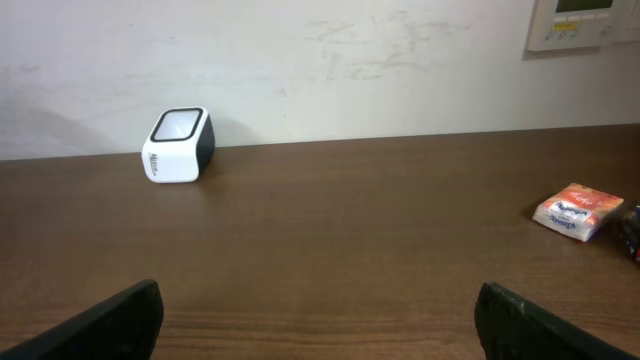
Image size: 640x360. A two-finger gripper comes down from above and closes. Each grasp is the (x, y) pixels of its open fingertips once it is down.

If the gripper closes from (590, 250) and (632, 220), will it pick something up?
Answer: No

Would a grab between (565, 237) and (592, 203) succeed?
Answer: Yes

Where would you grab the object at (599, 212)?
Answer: [[565, 236], [621, 213]]

